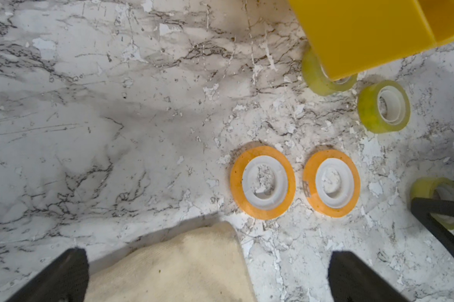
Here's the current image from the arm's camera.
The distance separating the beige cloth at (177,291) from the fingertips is 0.105 meters.
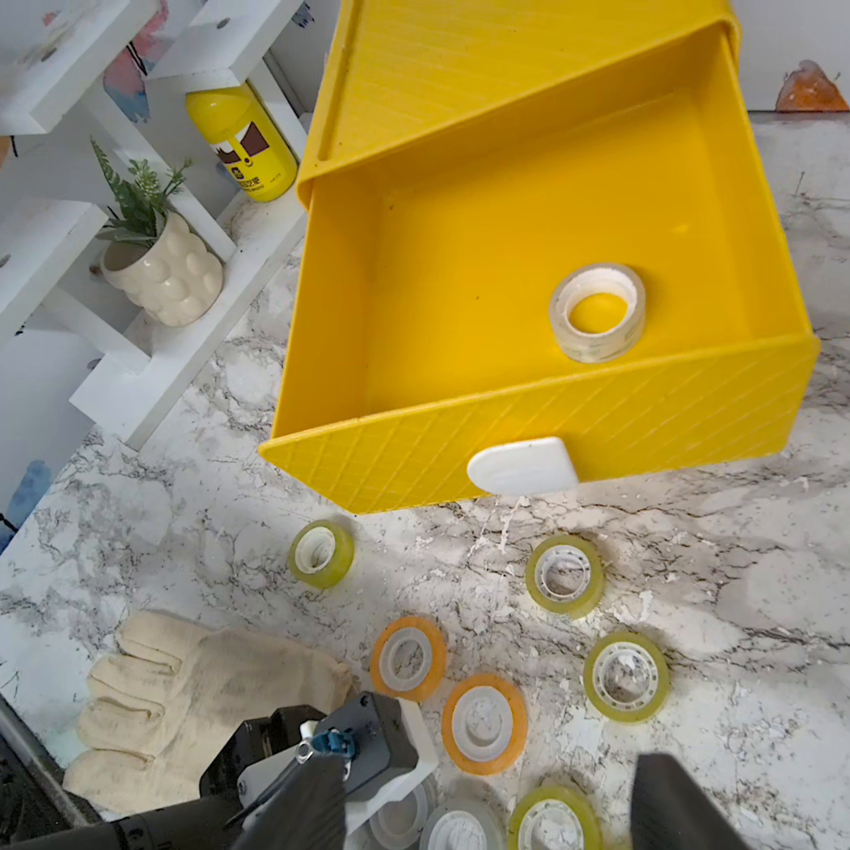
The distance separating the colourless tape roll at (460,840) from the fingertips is 0.263 meters.
